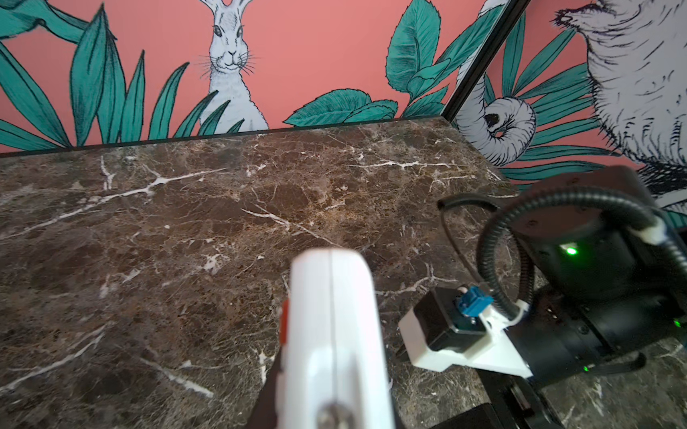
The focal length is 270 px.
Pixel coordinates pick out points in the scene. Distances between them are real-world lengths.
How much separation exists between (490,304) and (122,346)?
1.157ft

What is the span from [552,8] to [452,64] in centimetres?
21.8

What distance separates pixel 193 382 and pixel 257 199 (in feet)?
1.261

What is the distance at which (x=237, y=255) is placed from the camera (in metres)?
0.372

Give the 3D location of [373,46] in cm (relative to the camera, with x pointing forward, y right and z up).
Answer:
(57.6, 6.3, 34.3)

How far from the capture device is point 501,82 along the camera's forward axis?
0.746 meters

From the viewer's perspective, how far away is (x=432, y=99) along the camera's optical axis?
0.807 m

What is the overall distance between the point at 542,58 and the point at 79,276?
95.7cm

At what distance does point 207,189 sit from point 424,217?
39.5 cm

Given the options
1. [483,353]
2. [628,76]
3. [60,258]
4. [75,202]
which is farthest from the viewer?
[628,76]

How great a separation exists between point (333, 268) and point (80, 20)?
48.3 cm

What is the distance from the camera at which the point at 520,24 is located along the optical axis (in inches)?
26.85

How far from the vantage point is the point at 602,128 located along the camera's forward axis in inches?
24.03

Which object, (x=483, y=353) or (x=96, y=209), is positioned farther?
(x=96, y=209)

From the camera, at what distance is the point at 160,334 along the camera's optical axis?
29.2 centimetres

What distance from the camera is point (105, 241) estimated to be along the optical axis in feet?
1.067

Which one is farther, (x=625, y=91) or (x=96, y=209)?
(x=625, y=91)

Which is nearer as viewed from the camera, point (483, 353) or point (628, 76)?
point (483, 353)

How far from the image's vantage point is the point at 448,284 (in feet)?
1.506

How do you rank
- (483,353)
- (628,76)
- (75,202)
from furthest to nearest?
(628,76) → (75,202) → (483,353)

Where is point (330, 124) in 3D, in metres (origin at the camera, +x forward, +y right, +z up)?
(0.649, -0.034, 0.206)

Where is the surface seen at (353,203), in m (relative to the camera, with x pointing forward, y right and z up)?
(0.502, 0.016, 0.021)

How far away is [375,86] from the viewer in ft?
2.161
